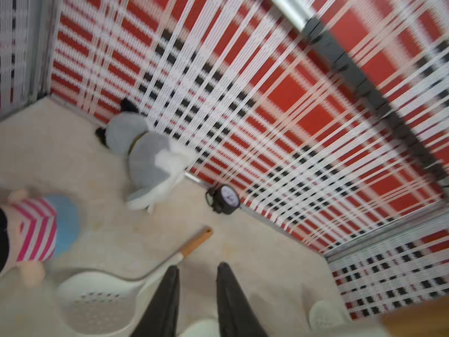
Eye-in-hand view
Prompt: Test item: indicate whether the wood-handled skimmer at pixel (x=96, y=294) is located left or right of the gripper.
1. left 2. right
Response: 1. left

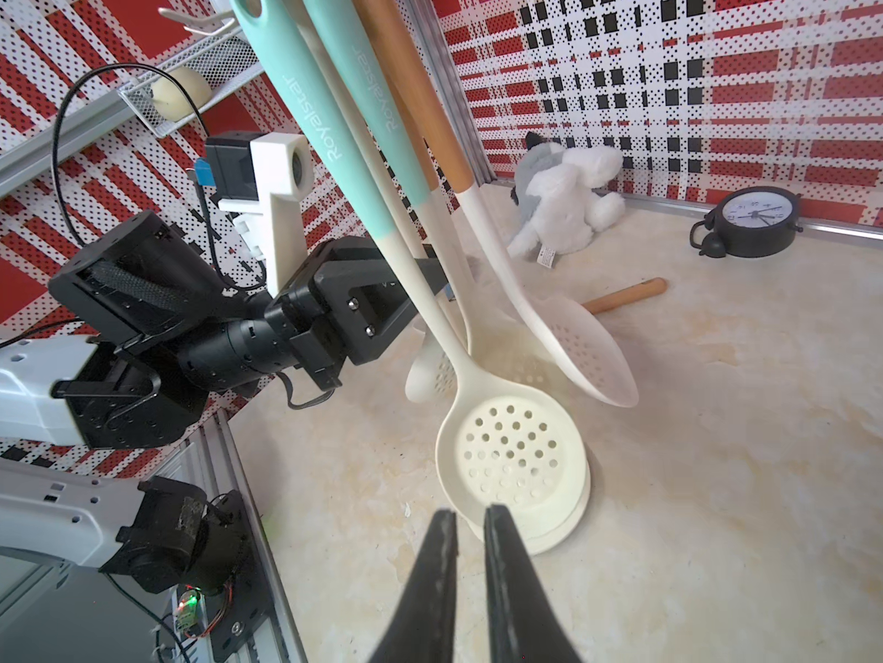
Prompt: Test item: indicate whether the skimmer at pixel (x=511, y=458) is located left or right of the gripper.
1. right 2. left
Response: 1. right

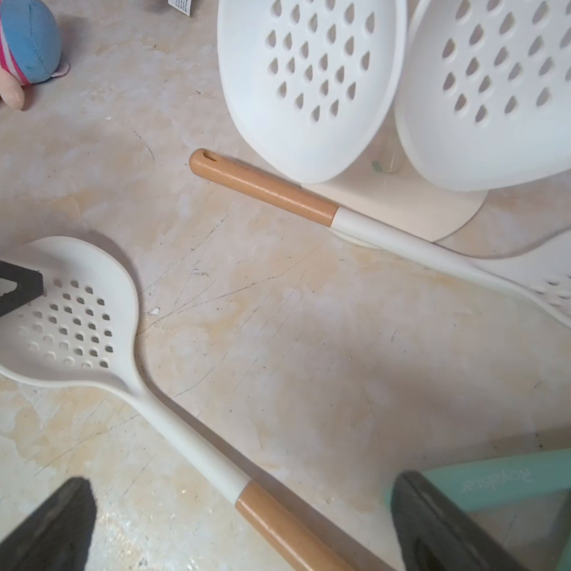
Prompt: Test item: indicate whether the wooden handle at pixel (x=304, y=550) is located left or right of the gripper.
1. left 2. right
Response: 2. right

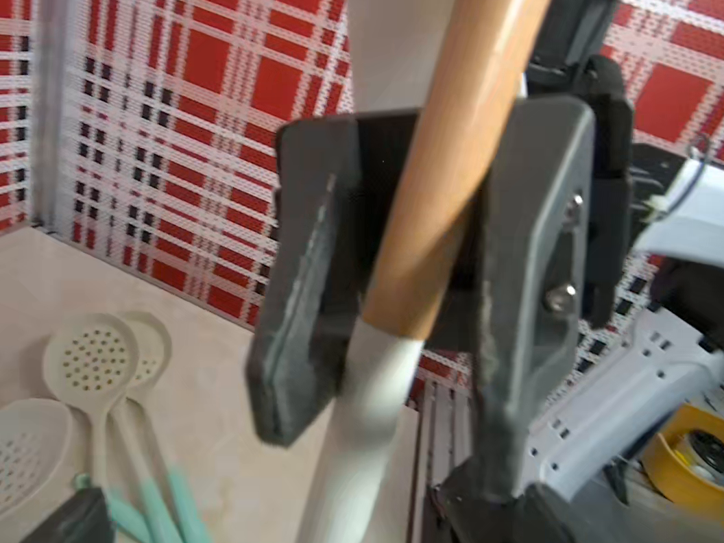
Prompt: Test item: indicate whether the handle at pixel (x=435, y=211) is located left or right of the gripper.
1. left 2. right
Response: 2. right

